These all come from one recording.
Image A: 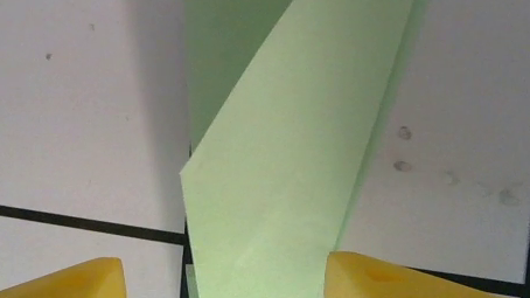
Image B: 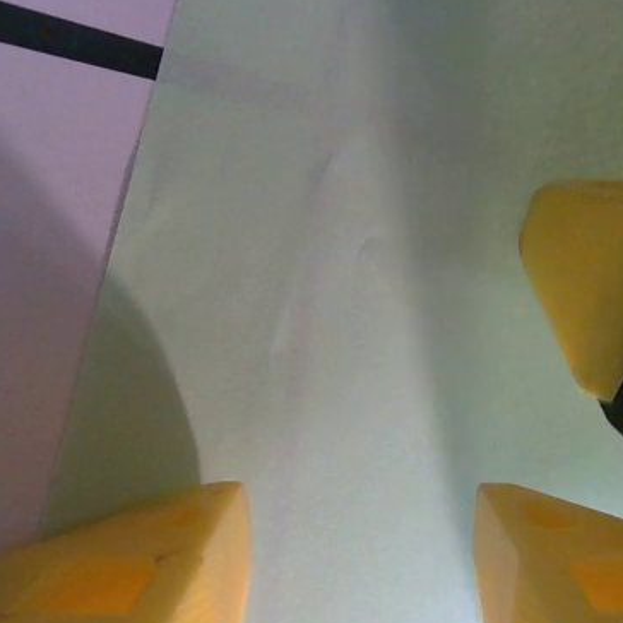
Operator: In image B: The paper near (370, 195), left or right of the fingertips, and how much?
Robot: right by 0.002 m
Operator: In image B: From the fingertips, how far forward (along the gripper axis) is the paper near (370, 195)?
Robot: 0.035 m
